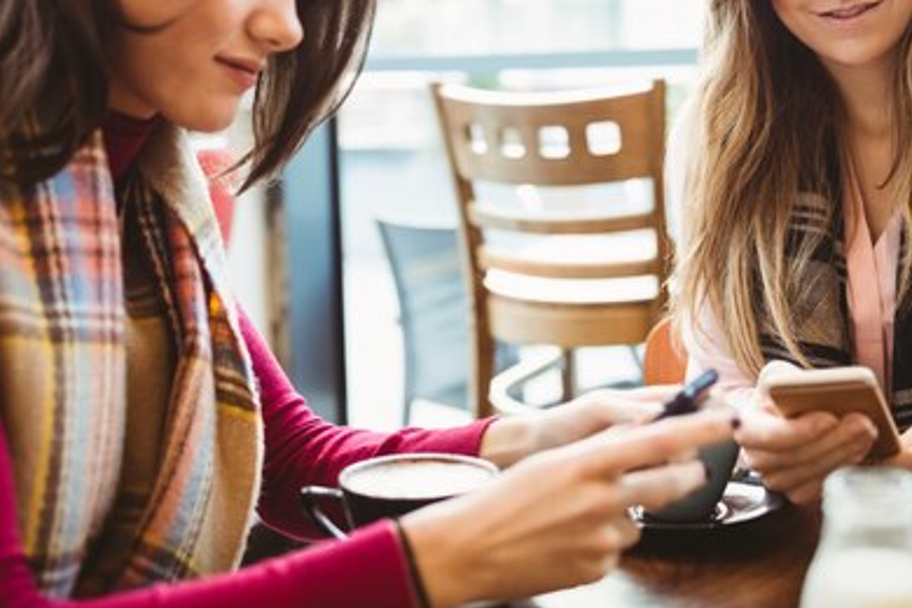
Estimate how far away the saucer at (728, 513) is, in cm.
109.3
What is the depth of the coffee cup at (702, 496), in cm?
104.4
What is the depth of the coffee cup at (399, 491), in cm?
103.3
